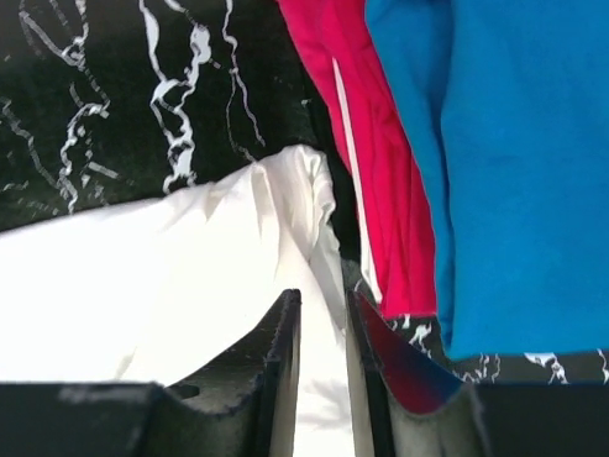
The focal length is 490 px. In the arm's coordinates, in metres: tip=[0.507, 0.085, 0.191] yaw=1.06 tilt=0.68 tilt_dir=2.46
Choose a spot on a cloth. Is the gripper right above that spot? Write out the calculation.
Cloth: pixel (113, 293)
Going straight down, the gripper lands at: (288, 220)
Gap right in the picture ≈ -0.111 m
Gap up in the picture ≈ -0.045 m
Picture right, in the arm's axes = (cos(yaw), sin(yaw)) = (cos(1.06), sin(1.06)) = (0.489, 0.872)
Picture up, in the arm's axes = (-sin(yaw), cos(yaw)) = (-0.872, 0.489)
Move = gap right × picture right + gap up × picture up = -0.111 × (0.489, 0.872) + (-0.045) × (-0.872, 0.489) = (-0.015, -0.119) m
Target = tip + move = (0.507, 0.085) + (-0.015, -0.119) = (0.492, -0.034) m
Length of the move = √((-0.015)² + (-0.119)²) = 0.120 m
Lined up (within 0.02 m)? 0.120 ≥ 0.02, so no
